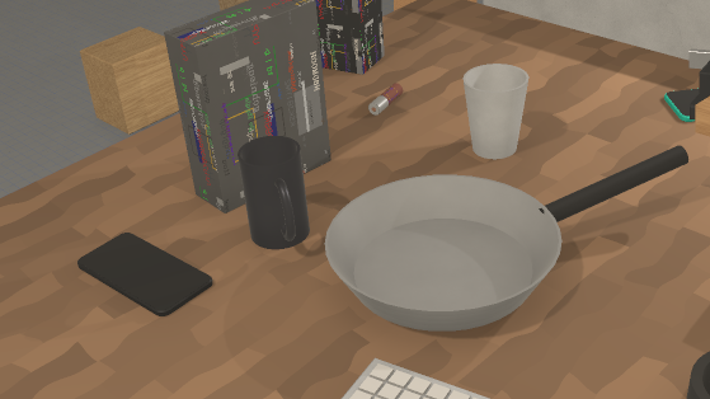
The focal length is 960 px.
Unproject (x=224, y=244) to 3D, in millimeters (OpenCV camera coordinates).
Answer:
(-147, 51, 1070)

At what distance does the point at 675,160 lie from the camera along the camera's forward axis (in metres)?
1.026

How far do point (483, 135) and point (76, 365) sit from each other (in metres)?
0.547

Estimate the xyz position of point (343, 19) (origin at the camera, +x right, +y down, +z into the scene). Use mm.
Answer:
(-16, -255, 1377)

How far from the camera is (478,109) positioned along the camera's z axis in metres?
1.148

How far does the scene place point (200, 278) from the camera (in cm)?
100.6

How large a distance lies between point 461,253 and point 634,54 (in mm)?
554

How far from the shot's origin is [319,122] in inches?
46.07

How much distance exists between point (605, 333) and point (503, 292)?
10.9 cm

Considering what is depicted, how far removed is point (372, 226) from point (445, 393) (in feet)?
0.893

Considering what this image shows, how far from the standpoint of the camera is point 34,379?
904mm

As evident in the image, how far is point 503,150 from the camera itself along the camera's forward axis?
1.177 metres

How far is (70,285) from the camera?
102.6 cm

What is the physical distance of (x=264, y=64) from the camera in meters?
1.080

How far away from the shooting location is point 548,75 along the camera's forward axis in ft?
4.481

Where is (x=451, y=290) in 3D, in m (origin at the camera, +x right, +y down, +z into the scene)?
(0.098, 0.092, 0.967)
